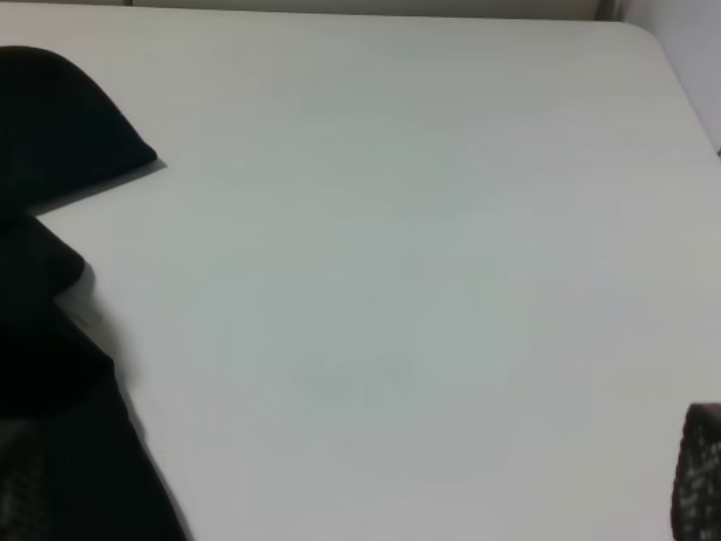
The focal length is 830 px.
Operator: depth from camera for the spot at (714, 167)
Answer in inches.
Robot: Approx. 23.1 inches.
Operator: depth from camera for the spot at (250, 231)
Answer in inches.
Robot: Approx. 20.0 inches.
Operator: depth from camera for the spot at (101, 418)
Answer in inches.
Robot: Approx. 15.9 inches.
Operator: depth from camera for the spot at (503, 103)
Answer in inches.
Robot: Approx. 24.3 inches.
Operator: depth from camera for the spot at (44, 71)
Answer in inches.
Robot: Approx. 21.4 inches.
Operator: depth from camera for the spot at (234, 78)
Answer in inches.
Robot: Approx. 24.0 inches.
